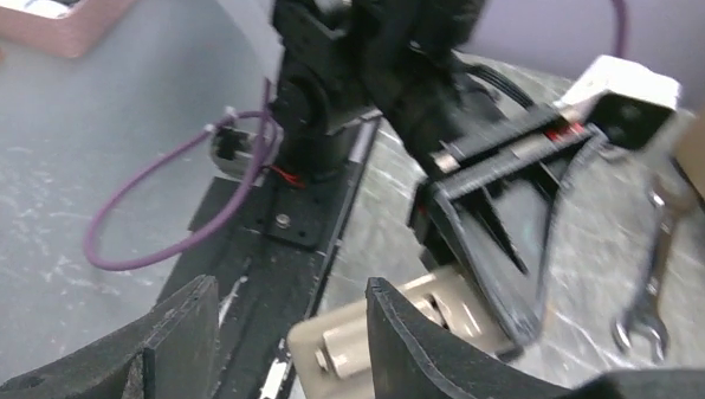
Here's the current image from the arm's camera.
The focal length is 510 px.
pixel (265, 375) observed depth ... 38.1 centimetres
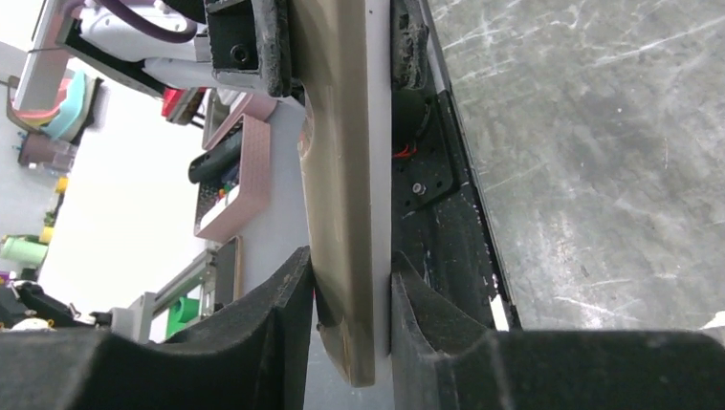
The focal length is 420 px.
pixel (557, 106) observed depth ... 32.8 centimetres
